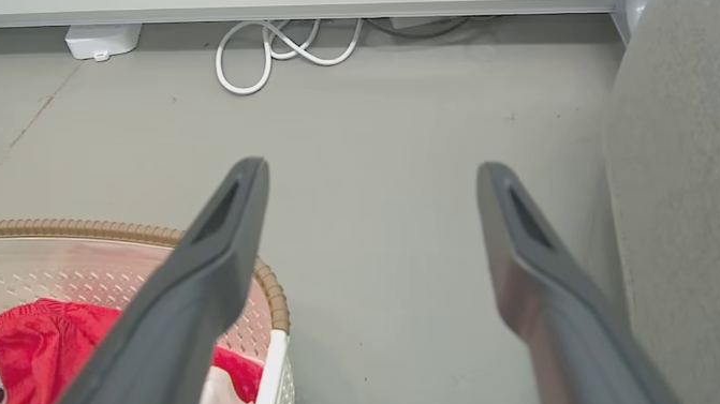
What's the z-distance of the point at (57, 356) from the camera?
About 32.6 cm.
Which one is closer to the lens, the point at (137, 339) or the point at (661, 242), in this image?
The point at (137, 339).
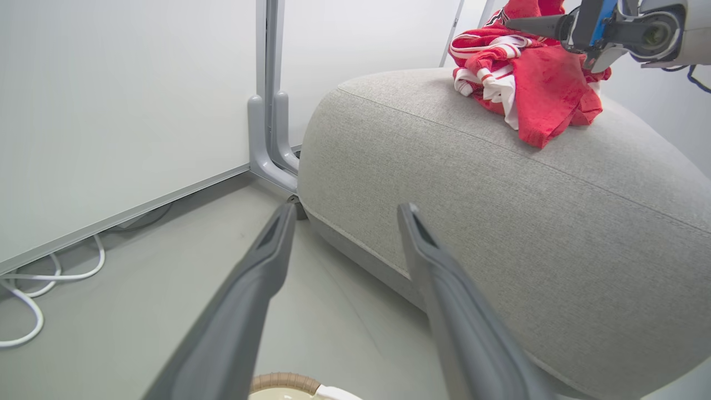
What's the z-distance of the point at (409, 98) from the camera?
About 36.3 cm.
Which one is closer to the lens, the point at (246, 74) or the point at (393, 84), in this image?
The point at (393, 84).
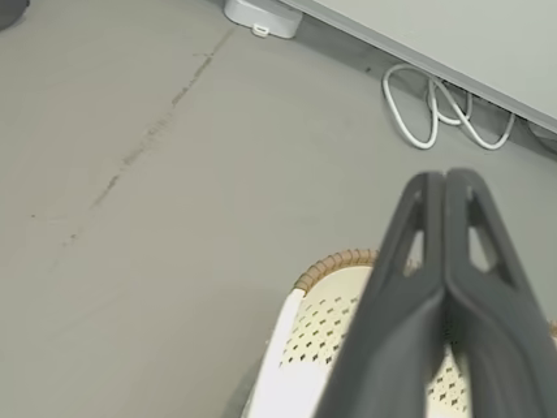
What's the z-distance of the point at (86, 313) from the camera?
About 56.4 cm.
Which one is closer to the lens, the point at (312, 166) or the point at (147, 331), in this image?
The point at (147, 331).
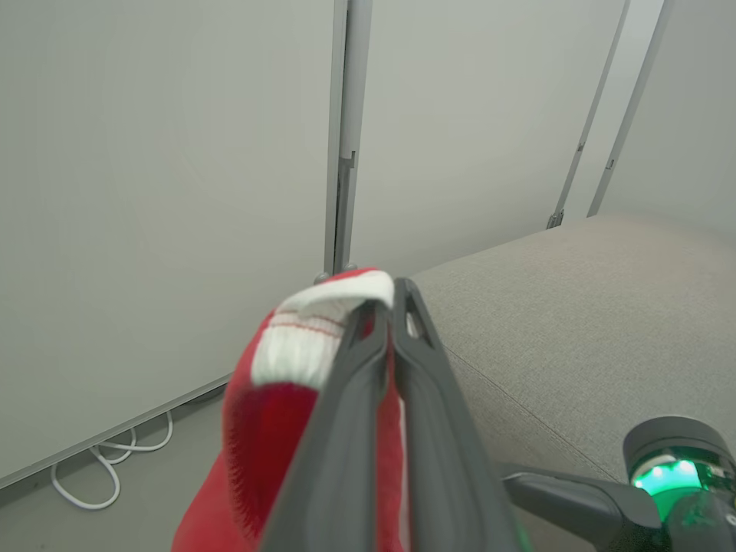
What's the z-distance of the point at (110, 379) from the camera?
About 62.3 cm.
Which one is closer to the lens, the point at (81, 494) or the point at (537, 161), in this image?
The point at (81, 494).
